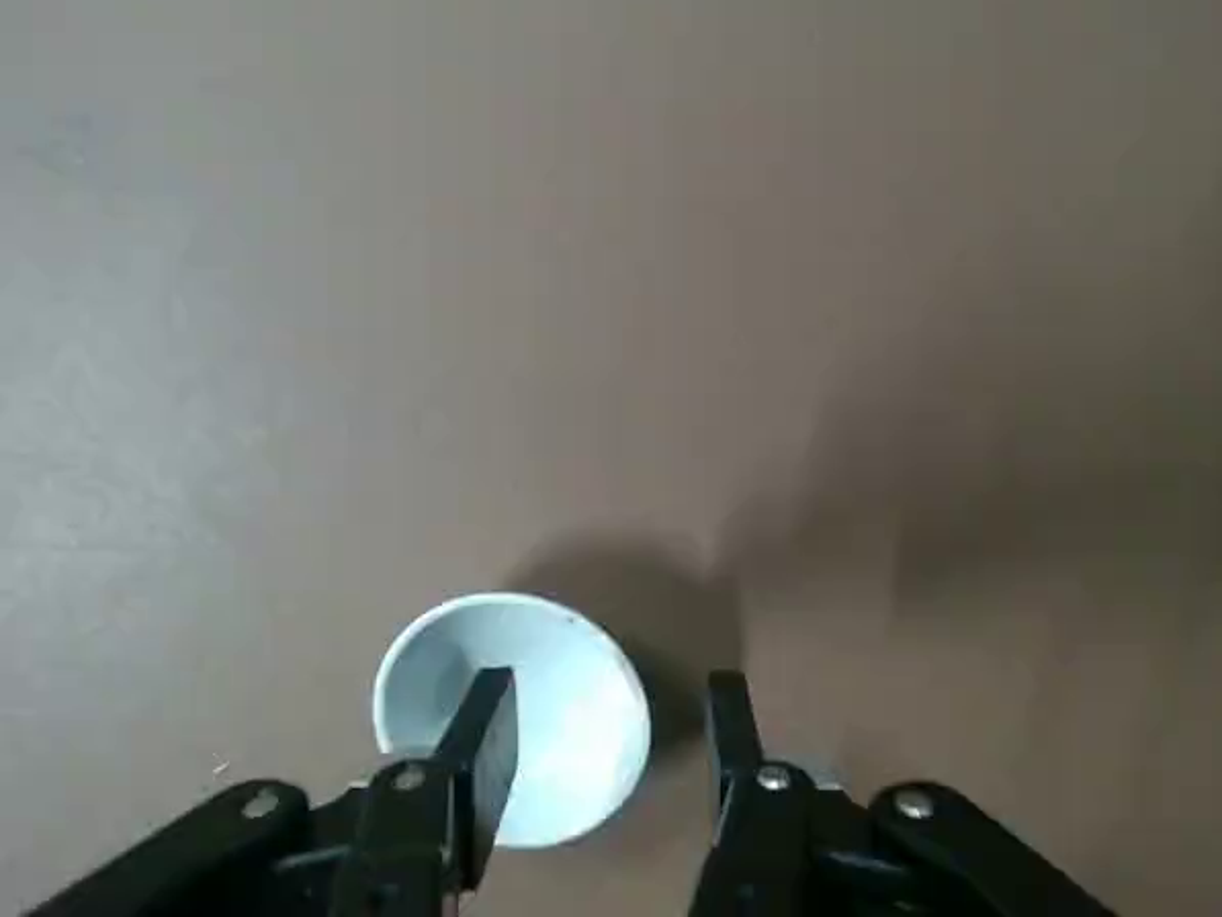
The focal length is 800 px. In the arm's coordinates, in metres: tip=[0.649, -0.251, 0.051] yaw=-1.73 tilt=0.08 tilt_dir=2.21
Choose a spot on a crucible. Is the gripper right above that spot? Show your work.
Crucible: pixel (578, 725)
Where the gripper would land: (626, 649)
Offset right in the picture: about -0.013 m
Offset up in the picture: about -0.021 m
Picture right, in the arm's axes = (cos(yaw), sin(yaw)) = (cos(-1.73), sin(-1.73)) = (-0.159, -0.987)
Picture up, in the arm's axes = (-sin(yaw), cos(yaw)) = (0.987, -0.159)
Move = offset right * picture right + offset up * picture up = -0.013 * (-0.159, -0.987) + (-0.021) * (0.987, -0.159) = (-0.019, 0.016) m
Target = tip + move = (0.649, -0.251) + (-0.019, 0.016) = (0.630, -0.235) m
Distance to move = sqrt((-0.019)^2 + 0.016^2) = 0.025 m
Lined up (within 0.02 m)? 0.025 >= 0.02, so no
